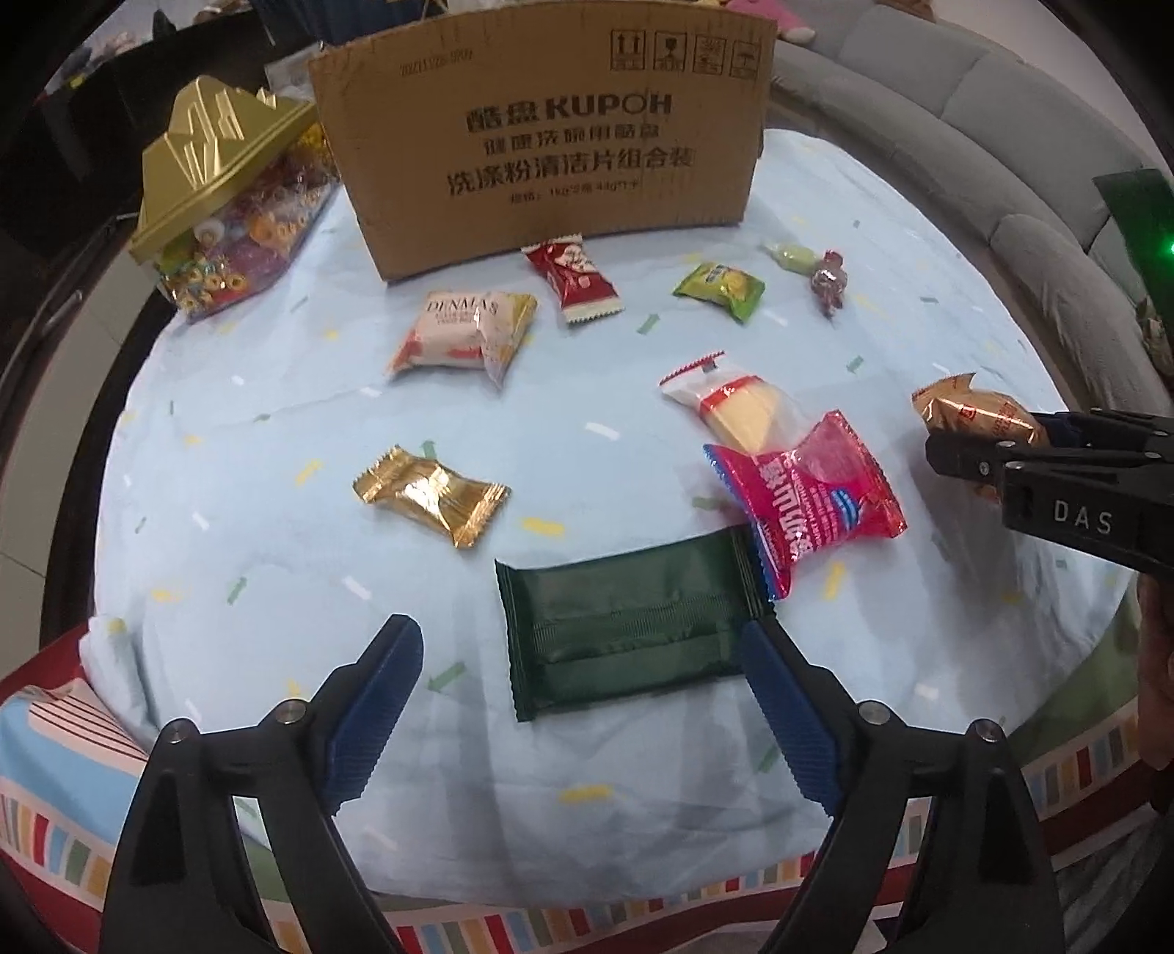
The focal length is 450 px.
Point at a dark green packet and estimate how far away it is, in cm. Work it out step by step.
Position in the image: (624, 624)
Edges: (627, 552), (648, 693)
Size in pixels = √((648 − 627)² + (693 − 552)²) = 143 px
Physical size ≈ 4.8 cm
Depth = focal length × physical size ÷ size in pixels = 450 × 4.8 ÷ 143 = 15.1 cm
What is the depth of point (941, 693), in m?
0.124
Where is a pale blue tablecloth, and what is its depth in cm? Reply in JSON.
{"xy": [243, 470], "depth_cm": 18.2}
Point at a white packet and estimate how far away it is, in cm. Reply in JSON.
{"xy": [461, 329], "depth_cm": 17.6}
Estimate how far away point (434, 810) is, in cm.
12.0
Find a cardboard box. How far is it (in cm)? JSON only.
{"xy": [544, 139], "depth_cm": 17.1}
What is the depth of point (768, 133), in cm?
33.3
